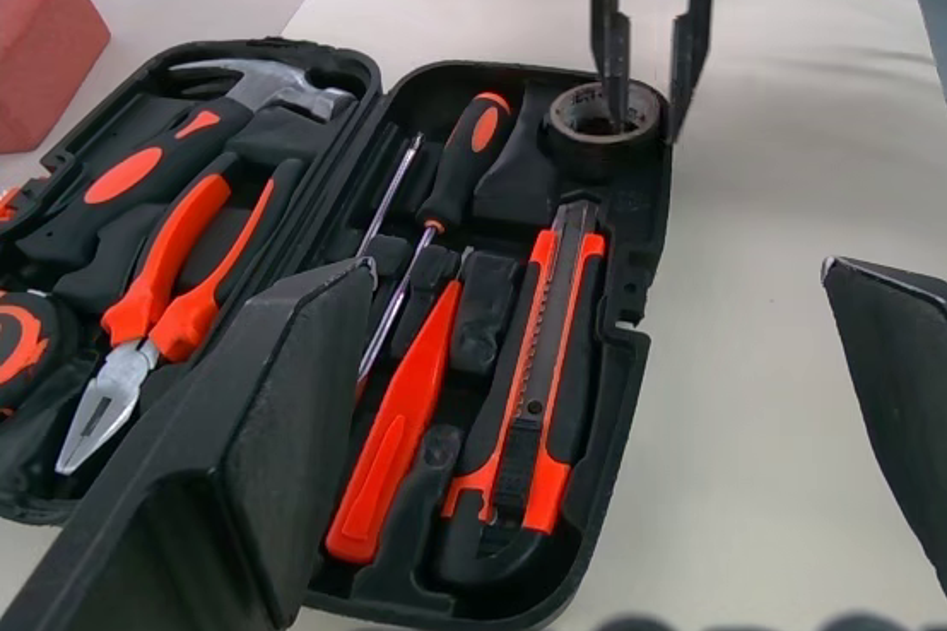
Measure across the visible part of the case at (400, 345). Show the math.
Real size ≈ 21.8 cm
Opposite edges: (70, 345), (648, 345)
Size in the image = 648 − 70 = 578 px
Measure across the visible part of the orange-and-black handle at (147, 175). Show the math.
Real size ≈ 11.2 cm
Opposite edges: (36, 259), (241, 105)
Size in the image = √((241 − 36)² + (259 − 105)²) = 256 px
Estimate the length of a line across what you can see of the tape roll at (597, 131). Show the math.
Real size ≈ 4.7 cm
Opposite edges: (547, 131), (657, 131)
Size in the image = 657 − 547 = 110 px
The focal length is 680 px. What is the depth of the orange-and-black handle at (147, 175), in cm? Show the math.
Distance from the camera = focal length × real size ÷ size in the image = 680 × 11.2 ÷ 256 = 29.7 cm
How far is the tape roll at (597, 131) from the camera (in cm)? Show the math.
Distance from the camera = focal length × real size ÷ size in the image = 680 × 4.7 ÷ 110 = 29.1 cm
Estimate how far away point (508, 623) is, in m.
0.188
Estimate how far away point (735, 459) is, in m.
0.235
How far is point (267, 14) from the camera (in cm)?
44.1
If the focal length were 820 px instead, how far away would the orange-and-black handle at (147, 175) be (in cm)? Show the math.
Distance from the camera = focal length × real size ÷ size in the image = 820 × 11.2 ÷ 256 = 35.9 cm
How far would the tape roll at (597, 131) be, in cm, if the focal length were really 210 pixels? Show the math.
Distance from the camera = focal length × real size ÷ size in the image = 210 × 4.7 ÷ 110 = 9.0 cm
